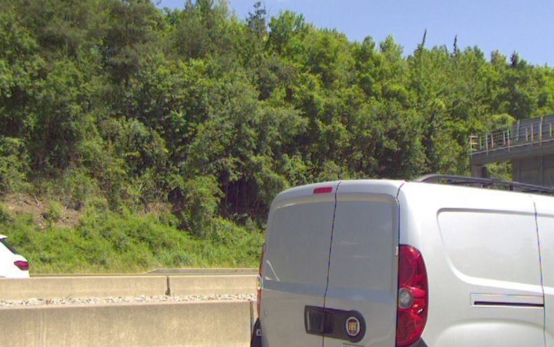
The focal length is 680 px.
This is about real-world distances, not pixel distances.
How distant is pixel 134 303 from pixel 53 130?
4126cm

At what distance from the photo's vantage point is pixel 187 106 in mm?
40300

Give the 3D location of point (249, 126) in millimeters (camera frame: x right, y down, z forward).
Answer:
(-1665, -2633, 40397)

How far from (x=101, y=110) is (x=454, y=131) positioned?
29.3 m

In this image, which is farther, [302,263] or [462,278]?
[462,278]

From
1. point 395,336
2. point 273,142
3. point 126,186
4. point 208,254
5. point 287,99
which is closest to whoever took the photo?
point 395,336

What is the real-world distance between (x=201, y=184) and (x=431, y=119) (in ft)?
69.9

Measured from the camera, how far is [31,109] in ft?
121

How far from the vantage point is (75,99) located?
142 feet

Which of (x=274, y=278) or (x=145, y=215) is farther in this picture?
(x=145, y=215)

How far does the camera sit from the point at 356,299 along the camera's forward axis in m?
3.79

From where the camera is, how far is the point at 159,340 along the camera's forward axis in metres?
6.68

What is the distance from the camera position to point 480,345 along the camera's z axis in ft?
13.8

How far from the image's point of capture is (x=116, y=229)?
3401cm

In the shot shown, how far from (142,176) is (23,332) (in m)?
33.2

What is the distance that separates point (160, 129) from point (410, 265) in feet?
128

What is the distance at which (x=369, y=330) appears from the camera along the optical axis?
3794mm

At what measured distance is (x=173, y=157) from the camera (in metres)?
40.6

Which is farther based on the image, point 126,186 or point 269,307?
point 126,186

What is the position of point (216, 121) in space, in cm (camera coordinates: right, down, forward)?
(-356, -290, 3986)

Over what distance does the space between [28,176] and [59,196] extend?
1.96 metres

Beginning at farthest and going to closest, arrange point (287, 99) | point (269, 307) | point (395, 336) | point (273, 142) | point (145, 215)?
point (287, 99)
point (273, 142)
point (145, 215)
point (269, 307)
point (395, 336)

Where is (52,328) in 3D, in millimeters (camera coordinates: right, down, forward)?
(-2090, 1384, 6097)
